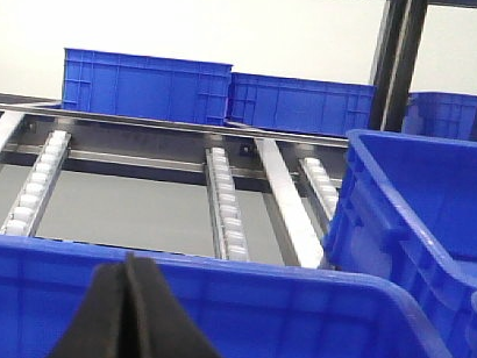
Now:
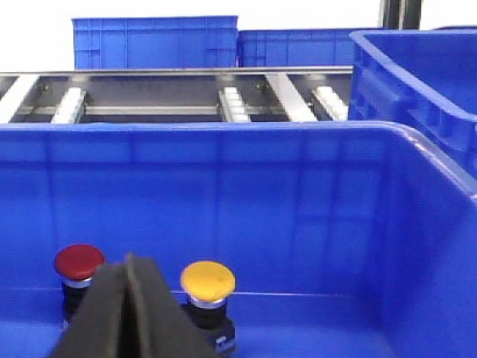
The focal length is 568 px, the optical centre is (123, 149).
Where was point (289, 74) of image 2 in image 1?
[277, 141]
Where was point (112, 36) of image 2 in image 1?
[104, 71]
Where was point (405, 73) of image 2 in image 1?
[400, 200]
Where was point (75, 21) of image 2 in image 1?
[67, 51]
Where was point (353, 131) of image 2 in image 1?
[343, 286]
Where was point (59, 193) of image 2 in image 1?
[29, 310]
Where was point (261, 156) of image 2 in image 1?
[246, 298]
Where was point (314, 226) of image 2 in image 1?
out of view
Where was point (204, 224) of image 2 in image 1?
out of view
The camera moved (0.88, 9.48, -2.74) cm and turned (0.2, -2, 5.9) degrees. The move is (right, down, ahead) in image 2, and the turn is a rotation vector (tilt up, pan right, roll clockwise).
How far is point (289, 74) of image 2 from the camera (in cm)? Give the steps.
In image 1: (277, 141)
Lens distortion: small
Corrected for the turn = (277, 141) rotated by (-0.2, 2, -5.9) degrees = (297, 126)
Shift in y = 126 - 74 = 52 px
Pixels from centre = 126 - 149 = -23 px
Depth = (focal length * move down - pixels from centre * move ahead) / shift = (568 * 9.48 - (-23) * (-2.74)) / 52 = (5384.64 - 63.02) / 52 = 5321.62 / 52 = 102.3 cm
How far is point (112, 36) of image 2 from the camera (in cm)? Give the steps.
In image 1: (104, 71)
Lens distortion: small
Corrected for the turn = (104, 71) rotated by (-0.2, 2, -5.9) degrees = (116, 74)
Shift in y = 74 - 36 = 38 px
Pixels from centre = 74 - 149 = -75 px
Depth = (focal length * move down - pixels from centre * move ahead) / shift = (568 * 9.48 - (-75) * (-2.74)) / 38 = (5384.64 - 205.5) / 38 = 5179.14 / 38 = 136.3 cm
